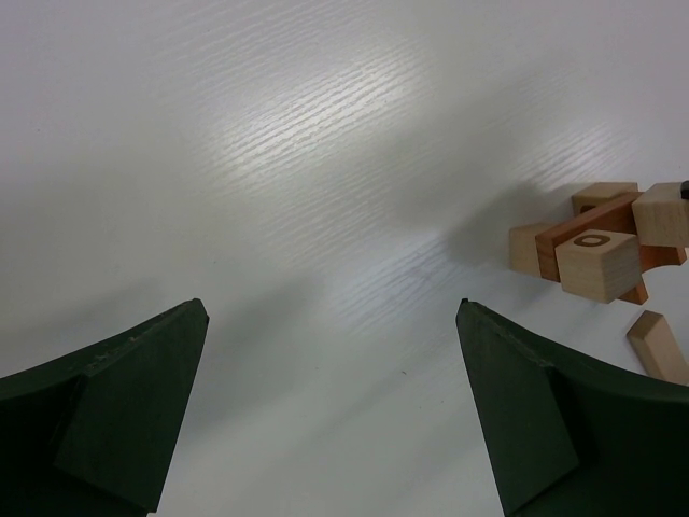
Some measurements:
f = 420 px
Prompt: If the robot shifts sideways to the camera's left, does it go toward or away from the pale tan cube @ (x=661, y=210)?
Response: away from

Prompt: Suppose the left side of the image were blacked out. Would the tan block @ (x=599, y=263) be hidden?
Response: no

